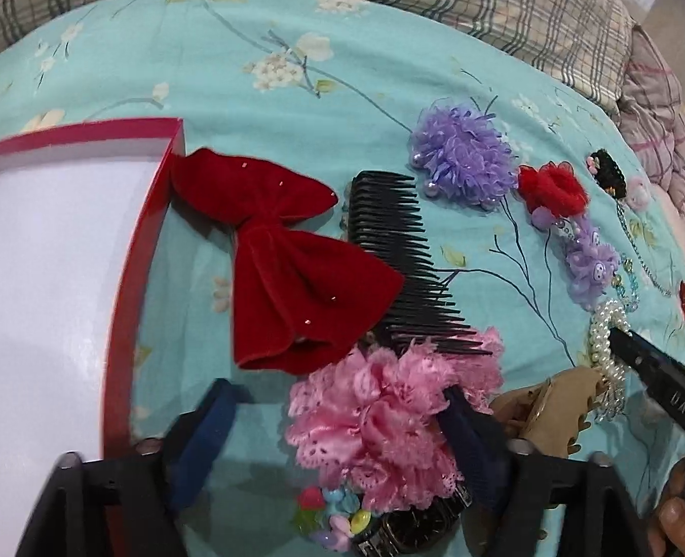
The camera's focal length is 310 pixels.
How far into the scene is the open red-rimmed box seen at (120,291), counting from the camera? (in centimetres) About 9.0 centimetres
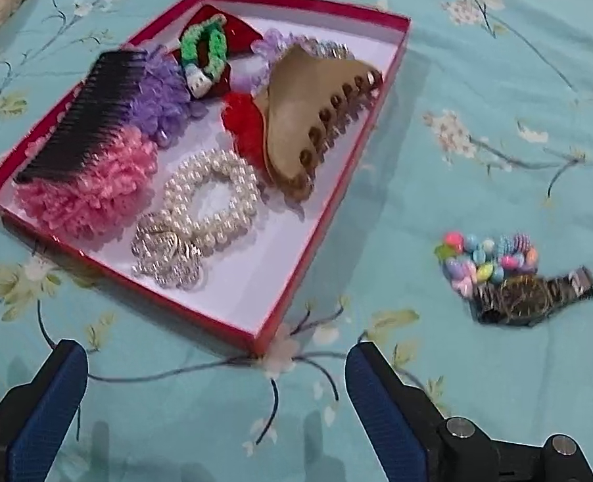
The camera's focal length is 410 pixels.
How far into the scene is the spot at (421,327), counting from the camera? (in centimetres) About 18.6 centimetres
